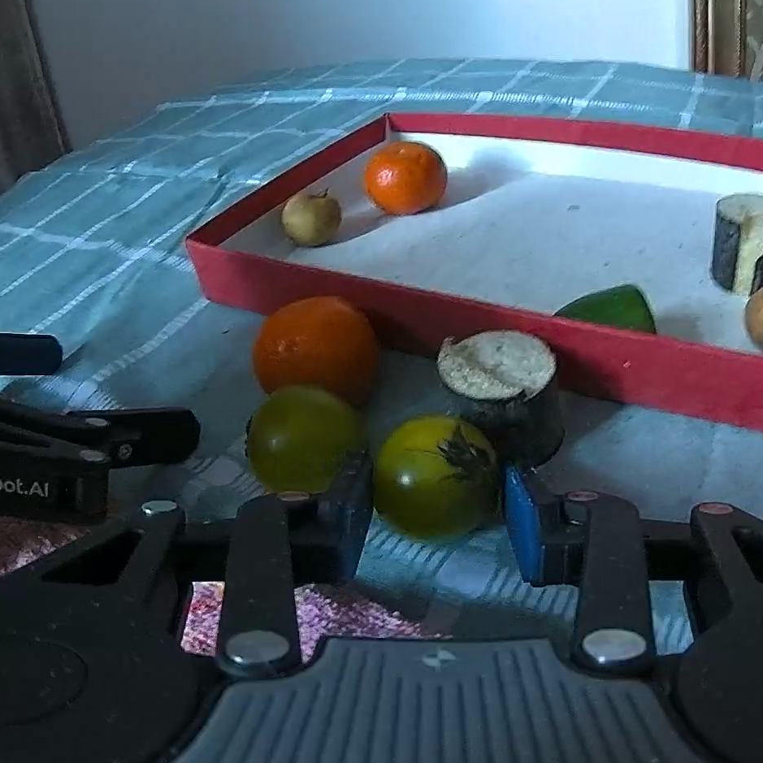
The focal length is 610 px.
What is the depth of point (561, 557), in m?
0.089
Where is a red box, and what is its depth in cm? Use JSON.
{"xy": [606, 363], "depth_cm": 18.6}
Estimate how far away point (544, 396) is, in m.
0.168
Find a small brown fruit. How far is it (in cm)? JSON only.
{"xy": [311, 218], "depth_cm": 30.0}
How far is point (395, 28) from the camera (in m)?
0.920
